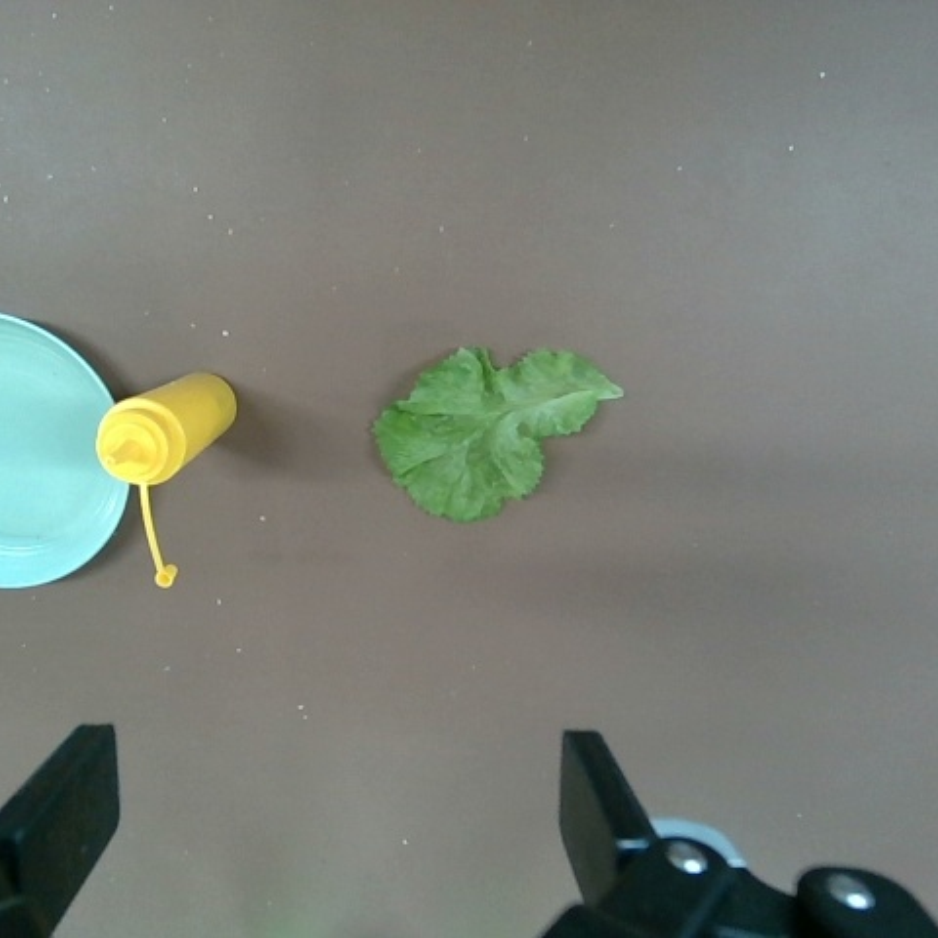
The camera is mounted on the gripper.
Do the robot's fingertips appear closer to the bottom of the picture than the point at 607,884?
no

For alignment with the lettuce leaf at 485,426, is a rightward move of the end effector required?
yes

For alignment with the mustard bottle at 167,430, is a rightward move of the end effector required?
no

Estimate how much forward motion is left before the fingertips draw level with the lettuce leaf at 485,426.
14.7 inches

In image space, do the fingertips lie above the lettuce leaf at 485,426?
no

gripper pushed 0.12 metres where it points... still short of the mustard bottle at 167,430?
yes

